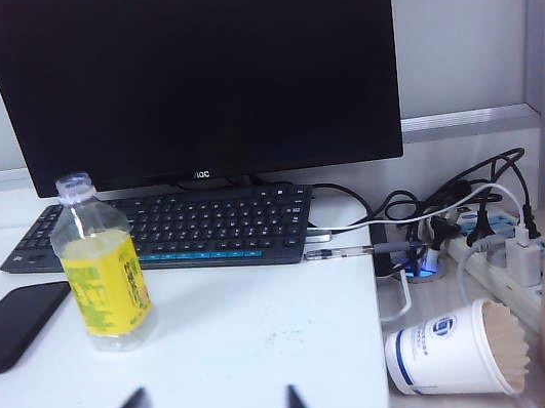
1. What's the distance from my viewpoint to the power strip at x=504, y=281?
about 50.0 cm
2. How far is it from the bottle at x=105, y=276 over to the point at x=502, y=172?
about 50.7 cm
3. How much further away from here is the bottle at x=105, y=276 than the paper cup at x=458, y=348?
about 5.6 cm
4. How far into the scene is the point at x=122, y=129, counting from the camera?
about 64.7 cm
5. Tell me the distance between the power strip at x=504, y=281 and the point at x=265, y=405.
about 29.6 cm
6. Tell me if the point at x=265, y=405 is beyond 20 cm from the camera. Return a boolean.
true
